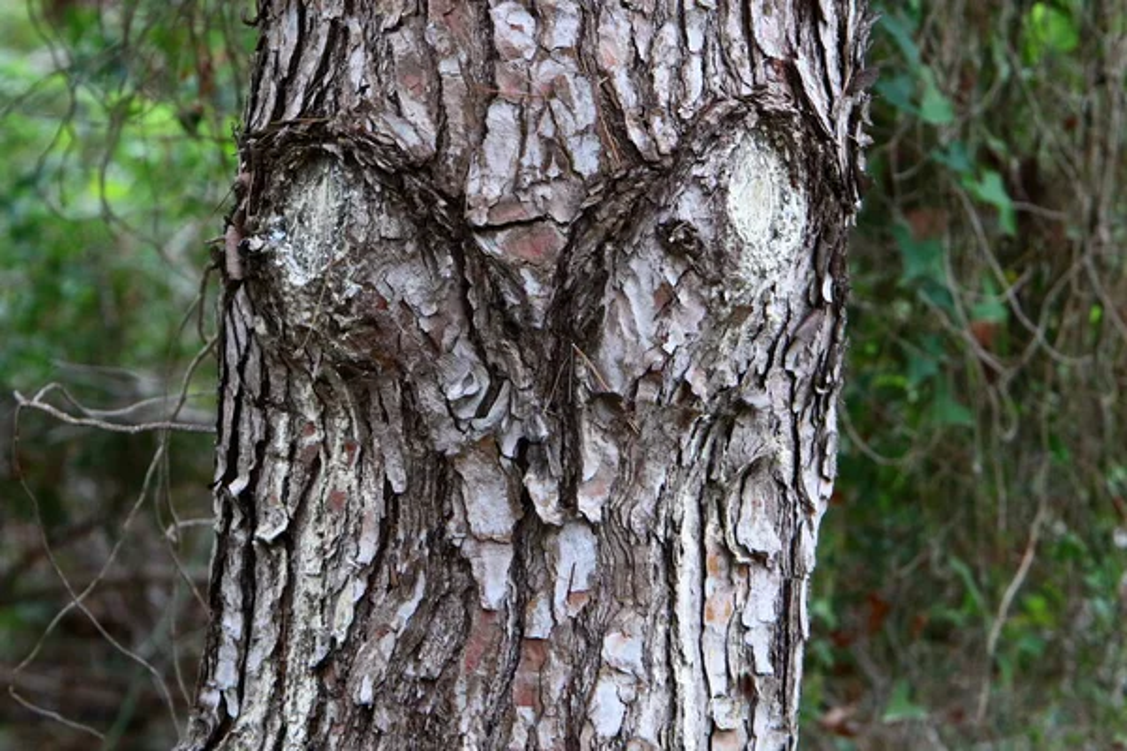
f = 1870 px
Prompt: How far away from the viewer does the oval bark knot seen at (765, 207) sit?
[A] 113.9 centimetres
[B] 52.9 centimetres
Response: A

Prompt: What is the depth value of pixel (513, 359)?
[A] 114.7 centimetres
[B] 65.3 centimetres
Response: A

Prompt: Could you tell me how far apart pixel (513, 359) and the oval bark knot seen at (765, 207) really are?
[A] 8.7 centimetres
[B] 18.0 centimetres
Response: B

